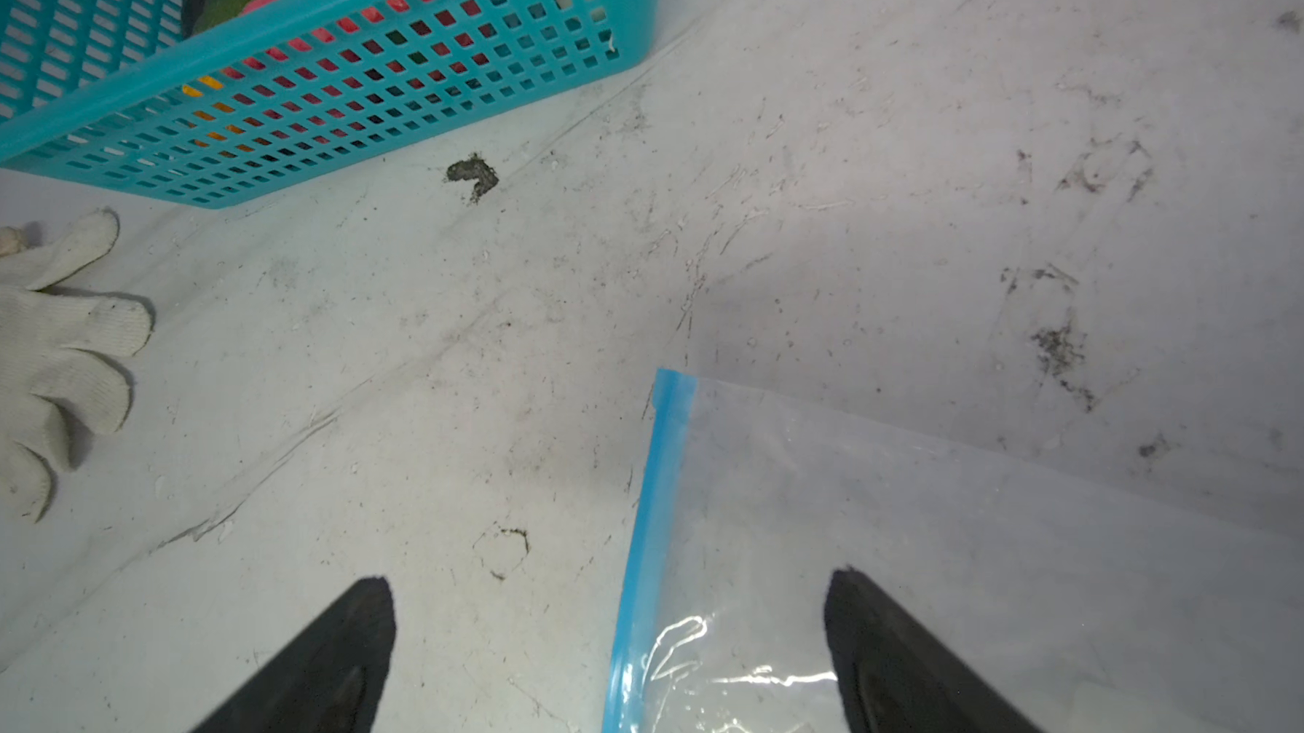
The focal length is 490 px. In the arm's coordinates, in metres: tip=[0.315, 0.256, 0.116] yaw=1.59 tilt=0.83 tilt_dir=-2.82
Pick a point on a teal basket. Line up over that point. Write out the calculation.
Teal basket: pixel (507, 9)
Spot straight below the gripper: (680, 543)
Error right in the picture ≈ -0.043 m
Error up in the picture ≈ 0.180 m
Picture right, in the arm's axes = (cos(yaw), sin(yaw)) = (cos(1.59), sin(1.59)) = (-0.019, 1.000)
Picture up, in the arm's axes = (-sin(yaw), cos(yaw)) = (-1.000, -0.019)
Move = error right × picture right + error up × picture up = -0.043 × (-0.019, 1.000) + 0.180 × (-1.000, -0.019) = (-0.179, -0.046) m
Target = tip + move = (0.315, 0.256) + (-0.179, -0.046) = (0.136, 0.210) m
Distance to move = √((-0.179)² + (-0.046)²) = 0.185 m
Lined up before moving (within 0.02 m)? 0.185 ≥ 0.02, so no
